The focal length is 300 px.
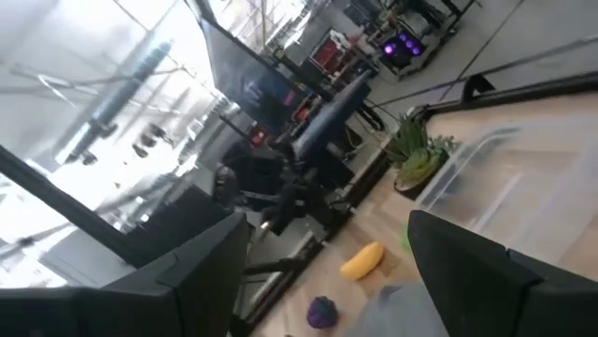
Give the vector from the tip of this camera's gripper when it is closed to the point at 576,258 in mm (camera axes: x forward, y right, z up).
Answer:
(159, 235, -60)

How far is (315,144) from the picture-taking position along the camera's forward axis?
115.3 centimetres

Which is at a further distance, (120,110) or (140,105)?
(140,105)

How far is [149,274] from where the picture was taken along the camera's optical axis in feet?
0.20

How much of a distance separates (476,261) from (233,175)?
0.53 meters

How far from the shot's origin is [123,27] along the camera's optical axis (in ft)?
10.56

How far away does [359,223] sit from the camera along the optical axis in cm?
68.5

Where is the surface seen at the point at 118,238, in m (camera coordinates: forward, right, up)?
(0.700, -0.422, -0.158)

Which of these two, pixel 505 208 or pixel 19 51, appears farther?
pixel 19 51

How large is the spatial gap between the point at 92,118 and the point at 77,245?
1.54 m

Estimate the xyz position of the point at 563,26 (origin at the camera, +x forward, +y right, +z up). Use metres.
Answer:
(2.271, 1.987, 1.079)

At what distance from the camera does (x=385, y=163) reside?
763 millimetres

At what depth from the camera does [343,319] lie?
0.49m

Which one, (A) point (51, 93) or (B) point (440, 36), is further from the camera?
(B) point (440, 36)

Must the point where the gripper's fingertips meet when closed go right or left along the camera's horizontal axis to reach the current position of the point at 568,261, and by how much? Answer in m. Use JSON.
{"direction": "right", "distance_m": 0.232}

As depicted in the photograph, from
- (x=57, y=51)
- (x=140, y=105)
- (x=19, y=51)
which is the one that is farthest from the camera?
(x=140, y=105)

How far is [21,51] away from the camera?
8.920 feet

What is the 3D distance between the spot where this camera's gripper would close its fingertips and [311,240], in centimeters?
72.8

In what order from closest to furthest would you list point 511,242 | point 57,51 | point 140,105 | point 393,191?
point 511,242 → point 393,191 → point 57,51 → point 140,105

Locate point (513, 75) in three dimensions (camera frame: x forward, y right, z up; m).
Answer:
(2.373, 1.682, 0.747)

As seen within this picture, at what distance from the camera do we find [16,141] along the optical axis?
3074 millimetres

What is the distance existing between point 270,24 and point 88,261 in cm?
387.0

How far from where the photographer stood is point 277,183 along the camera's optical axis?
598 mm

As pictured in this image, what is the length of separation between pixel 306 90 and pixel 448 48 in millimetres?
3945

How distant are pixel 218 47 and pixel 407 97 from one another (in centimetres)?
347.6

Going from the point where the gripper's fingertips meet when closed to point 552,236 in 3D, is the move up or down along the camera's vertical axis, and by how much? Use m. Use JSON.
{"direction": "down", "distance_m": 0.047}

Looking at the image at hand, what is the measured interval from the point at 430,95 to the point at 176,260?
385.6 cm
